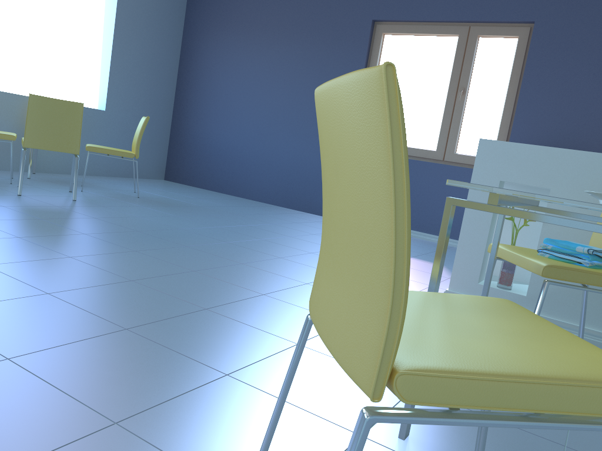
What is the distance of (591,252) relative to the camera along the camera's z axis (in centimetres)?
169

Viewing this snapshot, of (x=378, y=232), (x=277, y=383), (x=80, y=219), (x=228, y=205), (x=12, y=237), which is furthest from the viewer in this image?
(x=228, y=205)

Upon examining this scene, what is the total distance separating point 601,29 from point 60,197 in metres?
4.31

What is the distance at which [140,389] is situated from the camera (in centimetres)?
121

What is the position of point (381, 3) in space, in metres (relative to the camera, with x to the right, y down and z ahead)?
(0.77, -2.13, 4.98)

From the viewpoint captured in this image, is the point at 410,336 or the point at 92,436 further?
the point at 92,436

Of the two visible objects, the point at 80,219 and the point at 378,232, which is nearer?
the point at 378,232

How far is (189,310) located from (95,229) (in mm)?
1354

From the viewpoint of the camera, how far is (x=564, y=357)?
0.70m

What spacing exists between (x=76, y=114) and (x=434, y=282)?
3.28 m

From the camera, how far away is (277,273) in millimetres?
2565

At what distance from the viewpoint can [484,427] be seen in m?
1.03

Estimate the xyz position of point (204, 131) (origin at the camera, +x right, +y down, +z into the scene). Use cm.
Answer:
(-114, -112, 617)

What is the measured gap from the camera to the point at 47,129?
3619 millimetres

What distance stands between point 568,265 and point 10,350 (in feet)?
5.31

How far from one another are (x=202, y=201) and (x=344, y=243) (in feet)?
14.4

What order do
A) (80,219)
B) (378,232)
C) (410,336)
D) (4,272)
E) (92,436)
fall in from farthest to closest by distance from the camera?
(80,219) > (4,272) > (92,436) > (410,336) > (378,232)

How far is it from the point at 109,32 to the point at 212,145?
5.27ft

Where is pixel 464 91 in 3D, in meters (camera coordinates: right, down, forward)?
(1.46, -1.20, 4.65)

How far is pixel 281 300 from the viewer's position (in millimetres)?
2108

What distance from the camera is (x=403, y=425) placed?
3.83ft

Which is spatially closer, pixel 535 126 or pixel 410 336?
pixel 410 336

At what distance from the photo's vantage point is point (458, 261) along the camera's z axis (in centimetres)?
250
